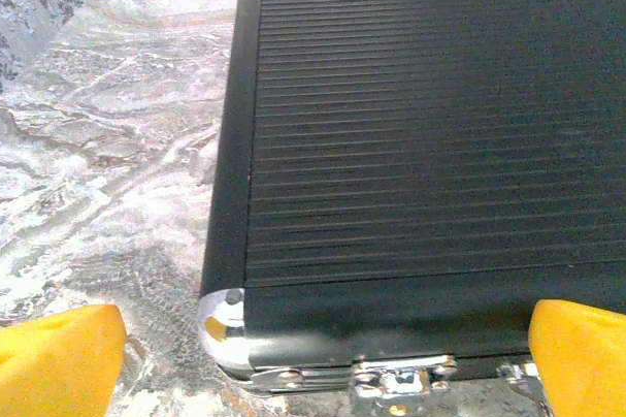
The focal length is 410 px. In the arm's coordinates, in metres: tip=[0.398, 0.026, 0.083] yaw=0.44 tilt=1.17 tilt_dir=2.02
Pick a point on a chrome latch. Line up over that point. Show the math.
Chrome latch: pixel (403, 389)
Going straight down, the gripper lands at: (324, 331)
Offset right in the picture ≈ 0.019 m
Offset up in the picture ≈ -0.008 m
Picture right, in the arm's axes = (cos(yaw), sin(yaw)) = (cos(0.44), sin(0.44)) = (0.905, 0.426)
Picture up, in the arm's axes = (-sin(yaw), cos(yaw)) = (-0.426, 0.905)
Move = offset right * picture right + offset up * picture up = 0.019 * (0.905, 0.426) + (-0.008) * (-0.426, 0.905) = (0.021, 0.001) m
New position = tip + move = (0.398, 0.026) + (0.021, 0.001) = (0.419, 0.027) m
Distance to move = sqrt(0.021^2 + 0.001^2) = 0.021 m
Lined up before moving (within 0.02 m)? 0.021 >= 0.02, so no
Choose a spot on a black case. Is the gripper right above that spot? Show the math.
Black case: pixel (431, 172)
Going straight down, the gripper lands at: (324, 331)
Offset right in the picture ≈ 0.032 m
Offset up in the picture ≈ 0.045 m
Picture right, in the arm's axes = (cos(yaw), sin(yaw)) = (cos(0.44), sin(0.44)) = (0.905, 0.426)
Picture up, in the arm's axes = (-sin(yaw), cos(yaw)) = (-0.426, 0.905)
Move = offset right * picture right + offset up * picture up = 0.032 * (0.905, 0.426) + 0.045 * (-0.426, 0.905) = (0.010, 0.054) m
New position = tip + move = (0.398, 0.026) + (0.010, 0.054) = (0.408, 0.080) m
Distance to move = sqrt(0.010^2 + 0.054^2) = 0.055 m
Lined up (within 0.02 m)? 0.055 >= 0.02, so no
